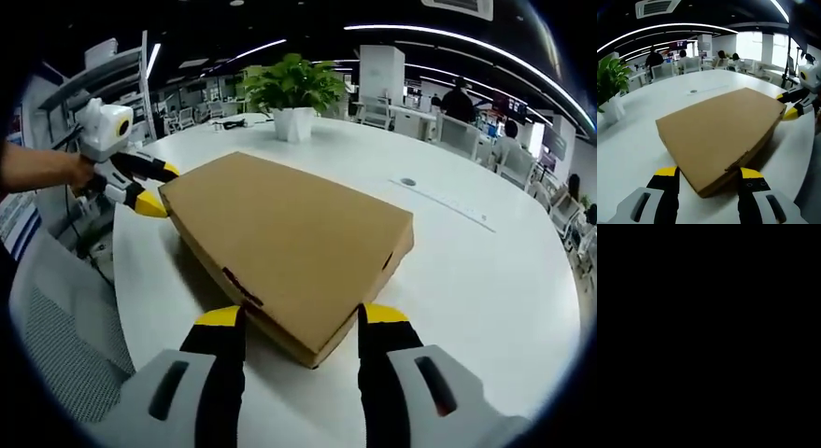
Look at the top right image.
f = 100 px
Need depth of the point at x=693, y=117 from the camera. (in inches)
6.8 in
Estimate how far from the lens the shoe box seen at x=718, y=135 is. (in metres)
0.134 m
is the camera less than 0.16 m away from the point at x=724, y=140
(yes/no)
Yes
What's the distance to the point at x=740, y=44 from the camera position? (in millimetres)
4246 mm
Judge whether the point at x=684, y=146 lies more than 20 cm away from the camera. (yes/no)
No
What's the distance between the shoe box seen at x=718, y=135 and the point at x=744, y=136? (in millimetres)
37 mm
